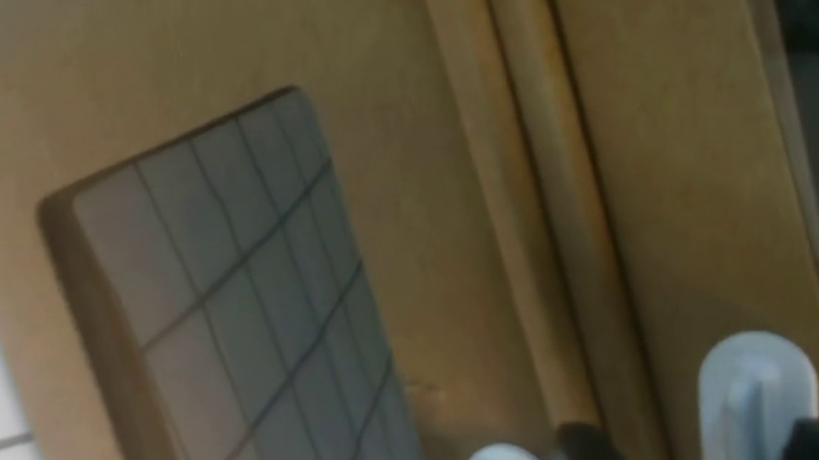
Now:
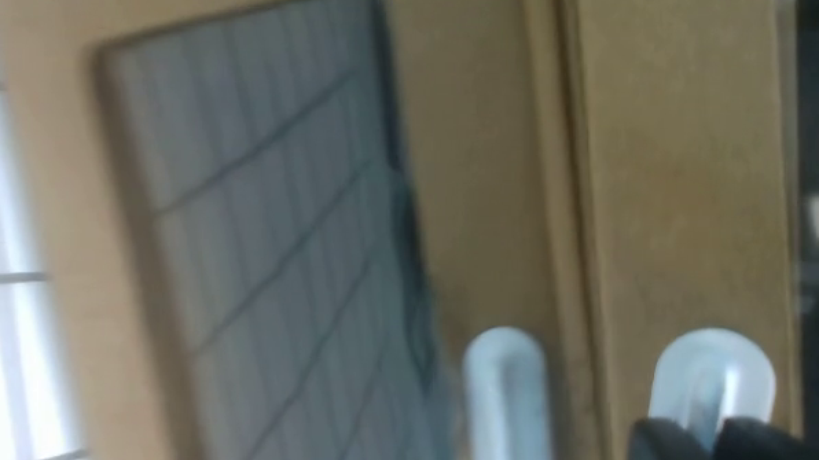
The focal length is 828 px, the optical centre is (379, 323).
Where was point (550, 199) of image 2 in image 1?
[517, 297]
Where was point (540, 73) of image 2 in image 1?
[474, 158]
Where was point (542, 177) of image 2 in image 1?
[503, 273]
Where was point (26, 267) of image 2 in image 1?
[18, 424]
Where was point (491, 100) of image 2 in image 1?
[429, 195]
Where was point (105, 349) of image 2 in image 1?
out of view
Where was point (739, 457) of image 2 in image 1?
on the gripper
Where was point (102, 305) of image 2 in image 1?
out of view
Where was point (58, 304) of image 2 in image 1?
out of view
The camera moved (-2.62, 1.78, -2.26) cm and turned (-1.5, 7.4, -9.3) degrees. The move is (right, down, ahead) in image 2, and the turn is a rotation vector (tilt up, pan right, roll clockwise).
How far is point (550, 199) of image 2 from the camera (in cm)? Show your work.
In image 1: (517, 297)
Lens distortion: small
With the camera's turn undone = (517, 297) rotated by (1.5, -7.4, 9.3) degrees = (413, 290)
Parallax in x = 413 - 550 = -137 px
Pixels from centre = 413 - 379 = 34 px
Depth = (focal length × move right - pixels from centre × move ahead) / parallax = (828 × (-2.62) - 34 × (-2.26)) / (-137) = (-2169.36 - (-76.84)) / (-137) = -2092.52 / (-137) = 15.3 cm
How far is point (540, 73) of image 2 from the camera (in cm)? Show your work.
In image 1: (474, 158)
Lens distortion: small
With the camera's turn undone = (474, 158) rotated by (1.5, -7.4, 9.3) degrees = (394, 146)
Parallax in x = 394 - 540 = -146 px
Pixels from centre = 394 - 379 = 15 px
Depth = (focal length × move right - pixels from centre × move ahead) / parallax = (828 × (-2.62) - 15 × (-2.26)) / (-146) = (-2169.36 - (-33.9)) / (-146) = -2135.46 / (-146) = 14.6 cm
